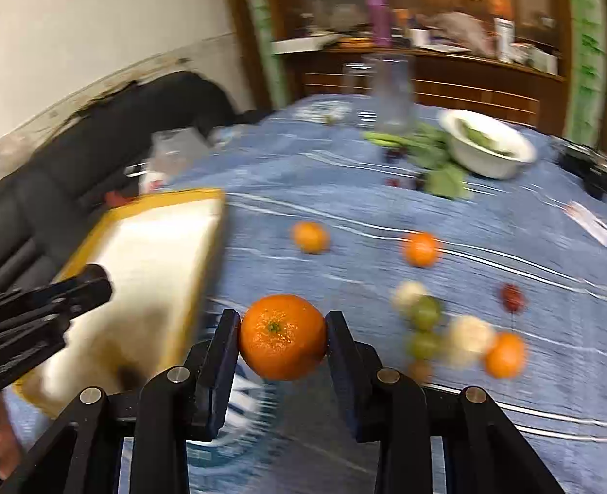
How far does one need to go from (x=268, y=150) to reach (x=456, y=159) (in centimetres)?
31.0

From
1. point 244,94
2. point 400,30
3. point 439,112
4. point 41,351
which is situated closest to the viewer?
point 41,351

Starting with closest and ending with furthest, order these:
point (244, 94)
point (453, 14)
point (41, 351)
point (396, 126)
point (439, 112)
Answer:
point (41, 351)
point (396, 126)
point (439, 112)
point (453, 14)
point (244, 94)

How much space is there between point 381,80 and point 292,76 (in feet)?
3.25

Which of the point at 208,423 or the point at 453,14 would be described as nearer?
the point at 208,423

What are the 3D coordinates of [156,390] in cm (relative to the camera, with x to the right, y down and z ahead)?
(-3.8, 3.9, 6.6)

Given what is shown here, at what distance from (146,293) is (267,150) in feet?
1.05

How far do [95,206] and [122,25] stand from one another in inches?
34.76

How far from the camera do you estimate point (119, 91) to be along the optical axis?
0.97 m

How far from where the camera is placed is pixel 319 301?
10.32 inches

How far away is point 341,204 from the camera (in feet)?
1.16

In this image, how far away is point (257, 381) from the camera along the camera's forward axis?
0.21 metres

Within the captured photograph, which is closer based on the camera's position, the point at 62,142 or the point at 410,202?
the point at 410,202

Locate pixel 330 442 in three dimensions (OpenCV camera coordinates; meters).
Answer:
(0.021, 0.131, 0.170)

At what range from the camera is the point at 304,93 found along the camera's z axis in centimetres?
126.4

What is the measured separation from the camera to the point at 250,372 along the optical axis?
8.66 inches

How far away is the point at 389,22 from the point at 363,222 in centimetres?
101.8

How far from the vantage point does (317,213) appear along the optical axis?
13.80 inches

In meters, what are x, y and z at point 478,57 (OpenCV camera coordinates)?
(0.625, -0.644, 0.747)

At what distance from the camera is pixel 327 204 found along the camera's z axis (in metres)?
0.36

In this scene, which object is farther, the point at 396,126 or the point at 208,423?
the point at 396,126

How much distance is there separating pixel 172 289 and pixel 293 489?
22.9 cm

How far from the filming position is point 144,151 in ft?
3.23
